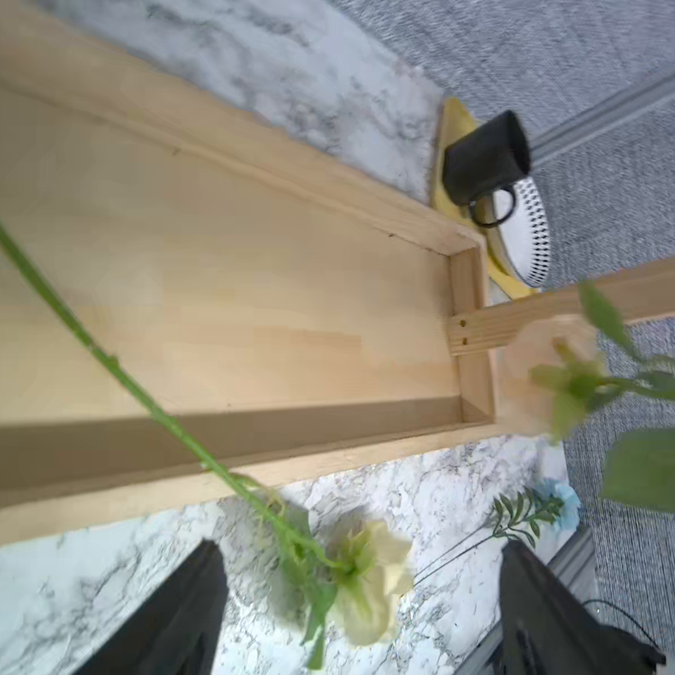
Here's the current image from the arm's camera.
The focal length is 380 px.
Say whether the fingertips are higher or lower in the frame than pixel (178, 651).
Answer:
Higher.
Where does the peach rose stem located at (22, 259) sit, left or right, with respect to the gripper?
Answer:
Left.
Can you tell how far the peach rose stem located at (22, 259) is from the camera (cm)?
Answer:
20.1 cm.
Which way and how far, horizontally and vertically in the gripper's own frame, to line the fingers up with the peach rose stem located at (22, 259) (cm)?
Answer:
17.8 cm left / 3.5 cm up.
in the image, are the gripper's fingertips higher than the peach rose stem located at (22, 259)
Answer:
No.
